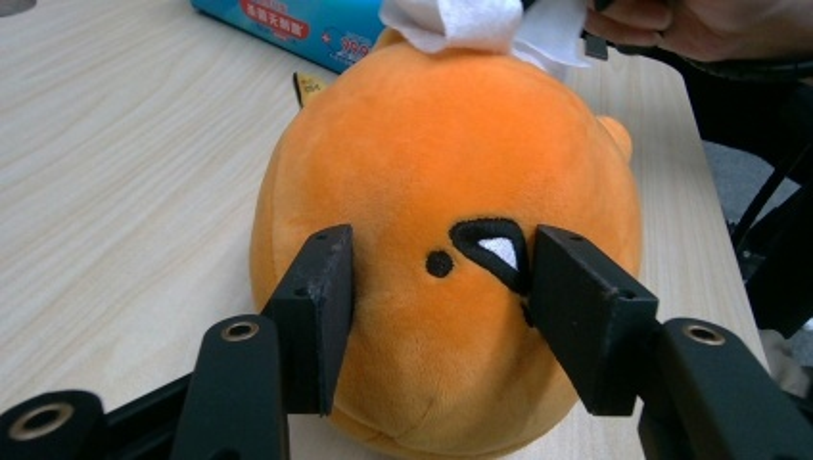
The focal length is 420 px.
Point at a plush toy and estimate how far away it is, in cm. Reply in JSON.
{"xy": [447, 150], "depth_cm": 9.6}
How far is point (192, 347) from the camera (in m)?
0.155
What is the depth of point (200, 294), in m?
0.171
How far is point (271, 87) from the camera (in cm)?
27.6
